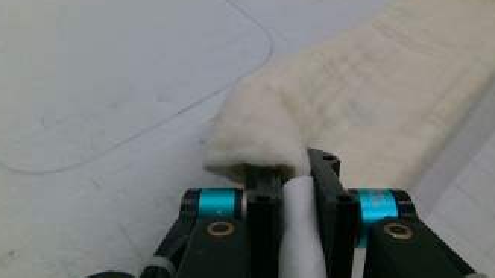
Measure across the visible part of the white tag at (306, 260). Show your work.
Real span ≈ 1.1 cm
Edges: (280, 260), (324, 260)
Apparent span = 324 − 280 = 44 px
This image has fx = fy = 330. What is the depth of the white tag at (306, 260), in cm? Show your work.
Distance from the camera = focal length × real span ÷ apparent span = 330 × 1.1 ÷ 44 = 8.3 cm
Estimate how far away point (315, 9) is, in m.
0.21
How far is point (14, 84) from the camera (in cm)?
14.4
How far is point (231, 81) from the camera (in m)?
0.16
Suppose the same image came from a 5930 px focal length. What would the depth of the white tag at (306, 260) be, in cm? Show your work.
Distance from the camera = focal length × real span ÷ apparent span = 5930 × 1.1 ÷ 44 = 148.3 cm
